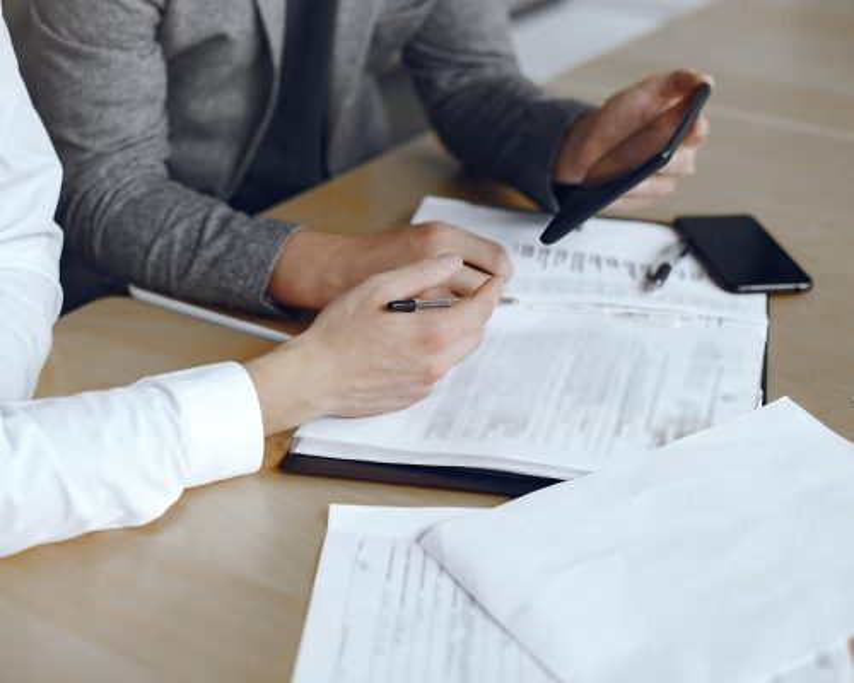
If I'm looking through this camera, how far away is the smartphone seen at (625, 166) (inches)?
49.4 in
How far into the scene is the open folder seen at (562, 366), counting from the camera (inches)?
42.9 in
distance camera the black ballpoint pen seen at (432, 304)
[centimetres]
107.5 cm
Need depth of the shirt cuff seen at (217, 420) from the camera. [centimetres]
99.0 cm
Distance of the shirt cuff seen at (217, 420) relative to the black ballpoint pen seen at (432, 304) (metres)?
0.169 m
